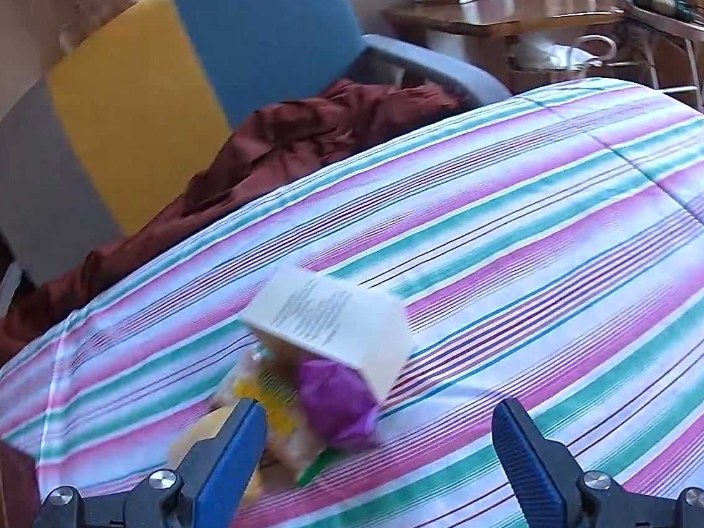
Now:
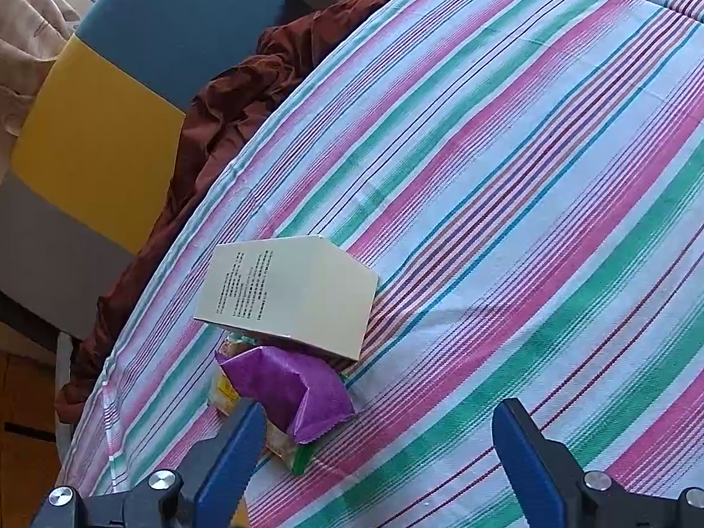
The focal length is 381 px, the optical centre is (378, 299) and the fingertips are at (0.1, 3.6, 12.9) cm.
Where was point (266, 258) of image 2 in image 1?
[343, 296]
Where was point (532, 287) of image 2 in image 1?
[537, 388]
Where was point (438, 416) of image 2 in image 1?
[445, 464]
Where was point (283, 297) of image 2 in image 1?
[352, 334]
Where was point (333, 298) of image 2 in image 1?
[385, 350]
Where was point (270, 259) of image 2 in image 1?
[348, 298]
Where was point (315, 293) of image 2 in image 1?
[376, 341]
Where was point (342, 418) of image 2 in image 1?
[358, 448]
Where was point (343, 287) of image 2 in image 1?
[394, 344]
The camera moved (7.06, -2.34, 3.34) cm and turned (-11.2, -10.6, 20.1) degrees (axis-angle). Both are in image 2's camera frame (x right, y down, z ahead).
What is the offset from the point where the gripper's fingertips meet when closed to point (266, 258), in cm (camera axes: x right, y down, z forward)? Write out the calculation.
In image 1: (343, 296)
Lens distortion: small
Corrected for the turn = (343, 296) rotated by (11.2, 10.6, -20.1) degrees = (400, 222)
Shift in x = 400 - 266 = 134 px
Pixels from centre = 400 - 378 = 22 px
Depth = (focal length * move right - pixels from centre * move ahead) / shift = (381 * 7.06 - 22 * 3.34) / 134 = (2689.86 - 73.48) / 134 = 2616.38 / 134 = 19.5 cm
Right of the camera ≈ -6.0 cm
Down from the camera ≈ -2.2 cm
Offset = (right, down, depth) - fingertips = (-6.0, -2.2, 19.5) - (0.1, 3.6, 12.9) = (-6.1, -5.8, 6.6) cm
If I closed now, would that point be between the fingertips? no
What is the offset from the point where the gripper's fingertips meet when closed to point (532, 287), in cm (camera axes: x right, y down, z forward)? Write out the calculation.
In image 1: (537, 388)
Lens distortion: too large to triangulate
Depth by eye ≈ 16.0 cm
Right of the camera ≈ 6.9 cm
Down from the camera ≈ -0.5 cm
Offset = (right, down, depth) - fingertips = (6.9, -0.5, 16.0) - (0.1, 3.6, 12.9) = (6.8, -4.1, 3.1) cm
If I closed now, would that point be between the fingertips? no
